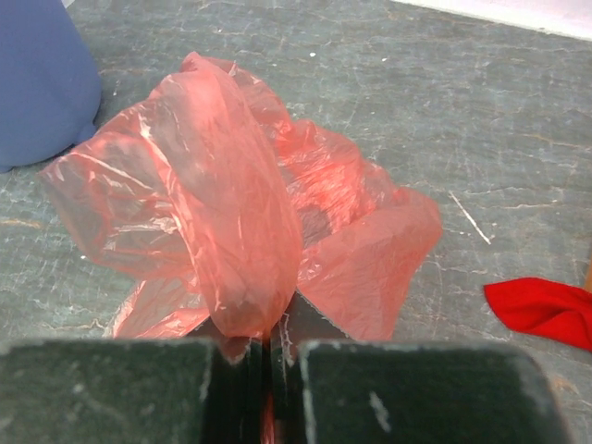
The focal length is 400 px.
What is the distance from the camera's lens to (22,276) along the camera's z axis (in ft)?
1.41

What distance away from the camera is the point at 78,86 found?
1.613ft

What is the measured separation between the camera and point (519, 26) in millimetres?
552

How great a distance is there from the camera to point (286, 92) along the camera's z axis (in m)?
0.53

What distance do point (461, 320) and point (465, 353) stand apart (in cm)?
37.5

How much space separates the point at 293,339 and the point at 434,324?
0.33 m

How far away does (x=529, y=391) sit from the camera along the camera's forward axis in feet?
0.10

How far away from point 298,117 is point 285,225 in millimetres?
429

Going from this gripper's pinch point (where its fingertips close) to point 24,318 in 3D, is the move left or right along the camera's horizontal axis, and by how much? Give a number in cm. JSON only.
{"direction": "left", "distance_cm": 27.7}

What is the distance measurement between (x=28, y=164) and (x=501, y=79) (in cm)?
61.3

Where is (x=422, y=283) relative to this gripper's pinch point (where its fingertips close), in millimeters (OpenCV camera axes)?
(132, 42, 243)

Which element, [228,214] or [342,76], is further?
[342,76]

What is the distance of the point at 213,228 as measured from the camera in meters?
0.09

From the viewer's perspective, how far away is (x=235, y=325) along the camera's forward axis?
0.09 meters

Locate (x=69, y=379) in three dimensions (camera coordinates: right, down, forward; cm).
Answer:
(-1.8, 1.2, 3.0)

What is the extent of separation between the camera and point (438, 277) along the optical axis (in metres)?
0.39

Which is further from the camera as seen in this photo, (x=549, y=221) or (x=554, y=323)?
(x=549, y=221)

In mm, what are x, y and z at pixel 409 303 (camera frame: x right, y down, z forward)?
(107, 77, 384)

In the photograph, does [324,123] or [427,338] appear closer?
[427,338]

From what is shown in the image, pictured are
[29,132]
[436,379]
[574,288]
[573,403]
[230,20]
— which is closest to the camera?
[436,379]

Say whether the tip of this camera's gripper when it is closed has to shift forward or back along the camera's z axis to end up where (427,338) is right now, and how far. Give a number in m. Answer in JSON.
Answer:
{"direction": "forward", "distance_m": 0.218}

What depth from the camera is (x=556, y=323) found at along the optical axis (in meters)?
0.35

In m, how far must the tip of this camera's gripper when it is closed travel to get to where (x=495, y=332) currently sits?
0.30

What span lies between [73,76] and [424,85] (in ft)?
1.45

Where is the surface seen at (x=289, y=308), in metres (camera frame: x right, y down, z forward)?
(-0.002, 0.021, 0.096)

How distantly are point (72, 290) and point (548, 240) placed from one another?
491mm

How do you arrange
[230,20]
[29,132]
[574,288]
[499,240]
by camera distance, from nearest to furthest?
[574,288], [499,240], [29,132], [230,20]
